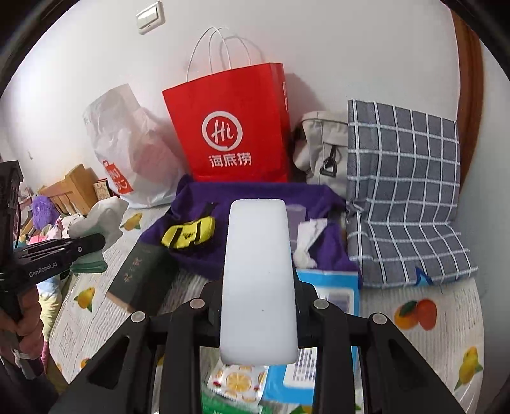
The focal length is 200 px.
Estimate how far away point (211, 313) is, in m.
0.07
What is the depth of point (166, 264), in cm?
28.6
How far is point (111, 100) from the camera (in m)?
0.26
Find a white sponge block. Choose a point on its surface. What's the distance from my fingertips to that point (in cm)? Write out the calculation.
Where the fingertips would meet: at (260, 270), depth ≈ 12.9 cm
White sponge block: at (258, 277), depth ≈ 8.1 cm
Forward = object depth − fingertip depth = 8.1 − 12.9 = -4.8 cm
Right of the fingertips ≈ -0.1 cm
Down from the fingertips ≈ -1.1 cm
Straight-line distance = √(forward² + right² + down²) = √((-4.8)² + (-0.1)² + (-1.1)²) = 4.9 cm
